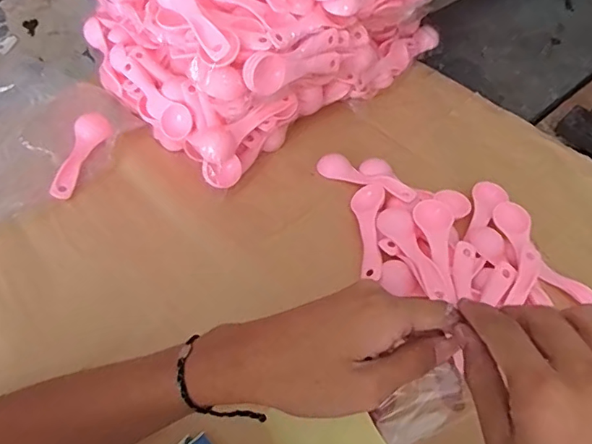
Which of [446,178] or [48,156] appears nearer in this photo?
[48,156]

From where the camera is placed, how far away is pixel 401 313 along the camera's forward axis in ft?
0.90

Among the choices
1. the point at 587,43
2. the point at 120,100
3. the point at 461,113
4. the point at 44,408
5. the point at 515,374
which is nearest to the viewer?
the point at 515,374

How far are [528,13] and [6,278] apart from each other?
81.0 centimetres

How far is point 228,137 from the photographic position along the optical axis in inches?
19.58

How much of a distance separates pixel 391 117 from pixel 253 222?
223 mm

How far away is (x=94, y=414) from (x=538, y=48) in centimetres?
73.4

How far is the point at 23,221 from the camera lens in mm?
479

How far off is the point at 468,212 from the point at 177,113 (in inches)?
12.11

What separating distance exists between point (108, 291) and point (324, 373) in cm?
25.4

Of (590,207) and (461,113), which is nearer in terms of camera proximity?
(590,207)

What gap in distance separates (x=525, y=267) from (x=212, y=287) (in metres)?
0.28

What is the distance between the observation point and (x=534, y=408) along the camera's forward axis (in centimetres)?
22.0

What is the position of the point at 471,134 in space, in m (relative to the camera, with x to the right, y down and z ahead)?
(0.211, -0.106, 0.600)

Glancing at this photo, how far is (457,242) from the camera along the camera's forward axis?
452mm

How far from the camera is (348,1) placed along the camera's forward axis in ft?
1.53

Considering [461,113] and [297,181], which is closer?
[297,181]

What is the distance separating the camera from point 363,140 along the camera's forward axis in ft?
1.89

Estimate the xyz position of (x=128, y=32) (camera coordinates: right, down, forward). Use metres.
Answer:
(-0.187, -0.211, 0.557)

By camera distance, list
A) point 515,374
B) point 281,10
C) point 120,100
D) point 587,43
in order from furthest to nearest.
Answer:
point 587,43, point 120,100, point 281,10, point 515,374

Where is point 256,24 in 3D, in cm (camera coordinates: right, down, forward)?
(-3.6, -18.1, 45.5)

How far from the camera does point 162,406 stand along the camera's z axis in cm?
30.3

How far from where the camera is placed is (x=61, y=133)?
1.744 ft
